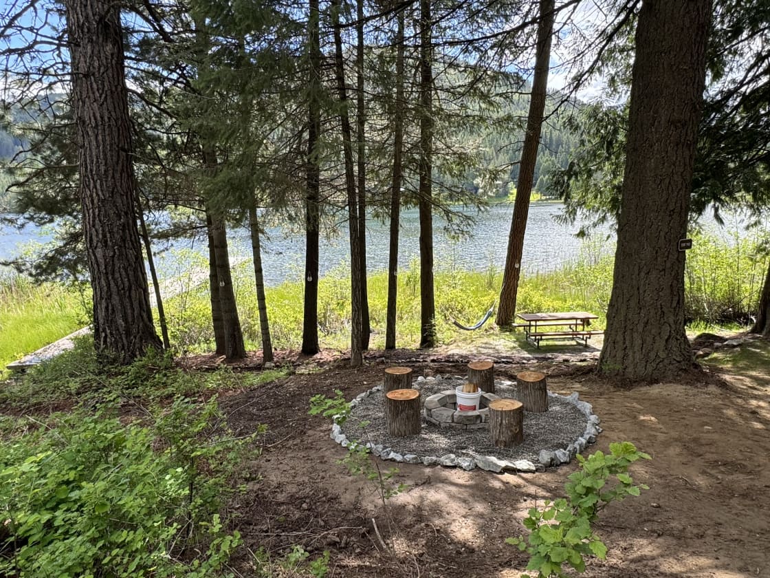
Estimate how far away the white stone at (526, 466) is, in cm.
267.6
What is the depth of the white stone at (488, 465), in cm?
270.5
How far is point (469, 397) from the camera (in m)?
3.365
